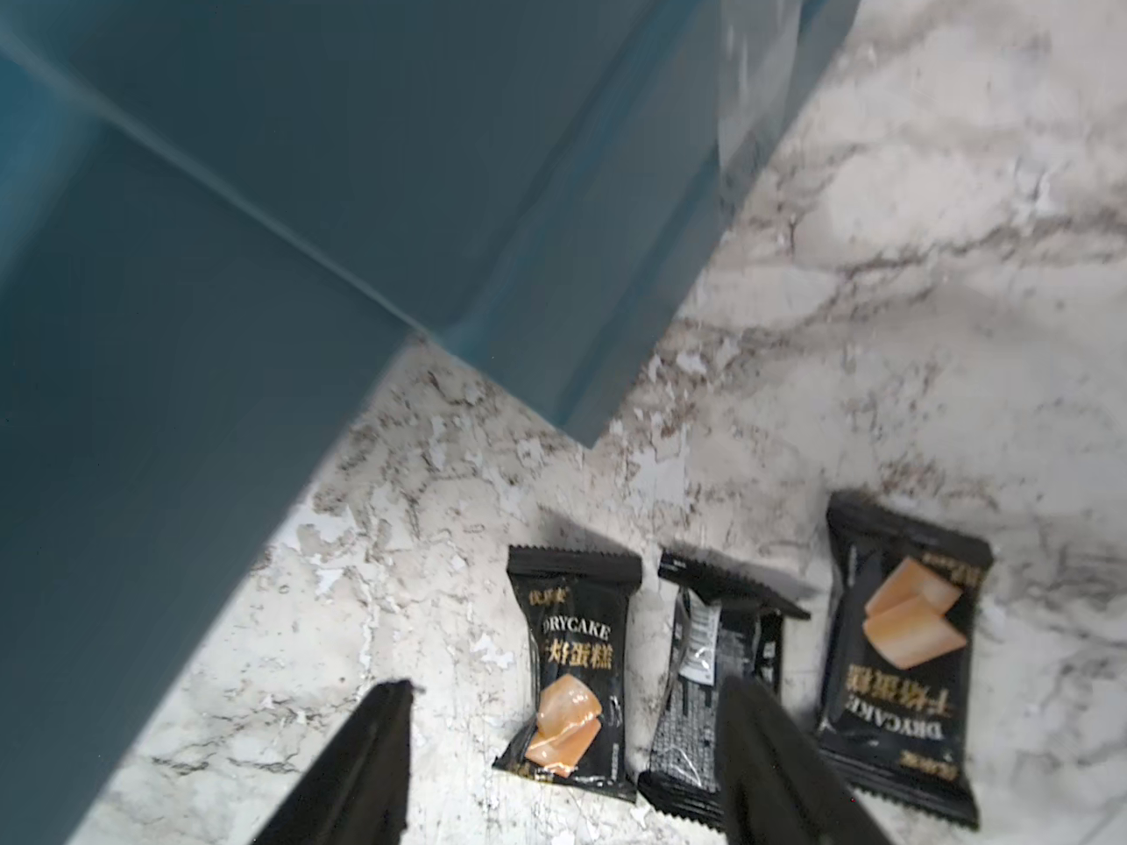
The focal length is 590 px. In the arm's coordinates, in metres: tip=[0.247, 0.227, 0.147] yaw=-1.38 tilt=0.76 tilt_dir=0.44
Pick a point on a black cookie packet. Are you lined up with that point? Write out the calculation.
Black cookie packet: pixel (910, 571)
Where the gripper would land if lowered straight down: (632, 633)
Gap right in the image ≈ 0.094 m
Gap up in the image ≈ 0.022 m
Image right, in the arm's axes = (cos(yaw), sin(yaw)) = (cos(-1.38), sin(-1.38)) = (0.190, -0.982)
Image up, in the arm's axes = (-sin(yaw), cos(yaw)) = (0.982, 0.190)
Move = gap right × image right + gap up × image up = 0.094 × (0.190, -0.982) + 0.022 × (0.982, 0.190) = (0.039, -0.088) m
Target = tip + move = (0.247, 0.227) + (0.039, -0.088) = (0.286, 0.139) m
Distance to move = √(0.039² + (-0.088)²) = 0.096 m
Lined up (within 0.02 m)? 0.096 ≥ 0.02, so no
